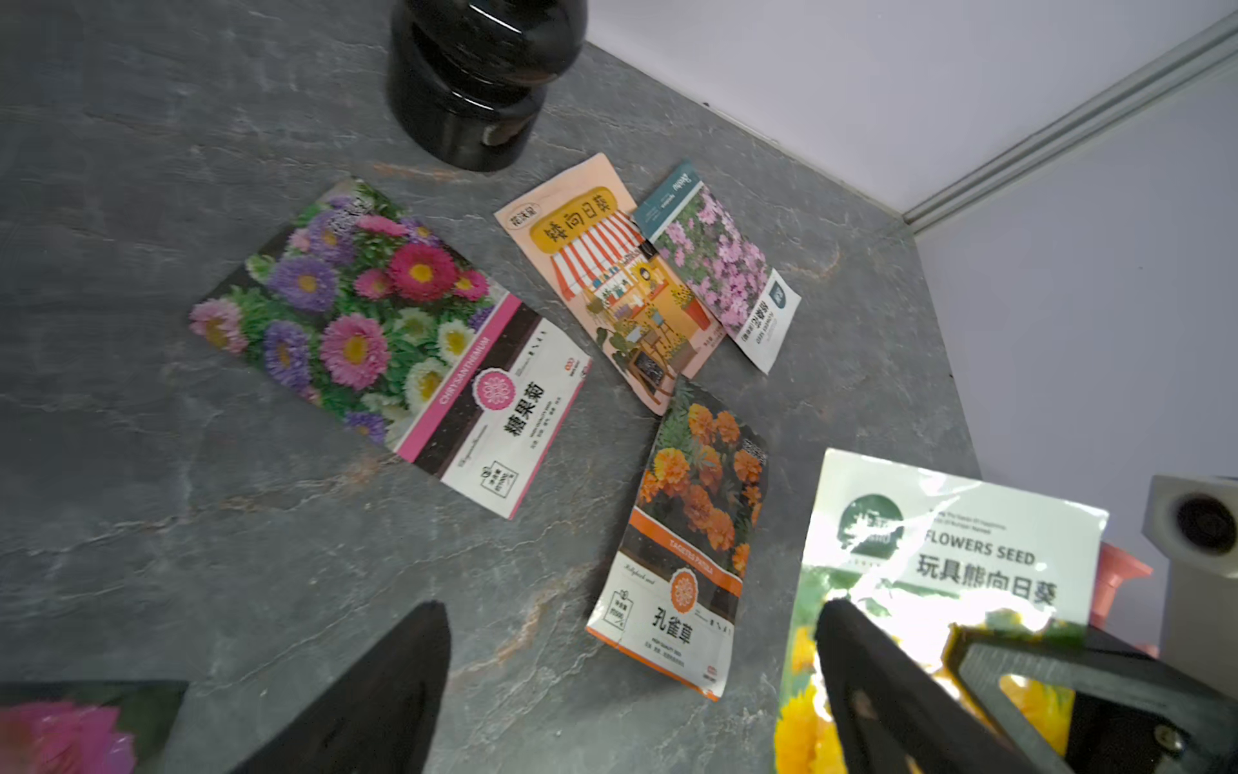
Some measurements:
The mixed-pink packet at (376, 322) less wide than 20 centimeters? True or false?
true
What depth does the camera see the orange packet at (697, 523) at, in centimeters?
30
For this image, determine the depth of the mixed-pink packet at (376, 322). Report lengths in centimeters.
23
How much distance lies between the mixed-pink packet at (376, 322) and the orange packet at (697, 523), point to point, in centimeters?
23
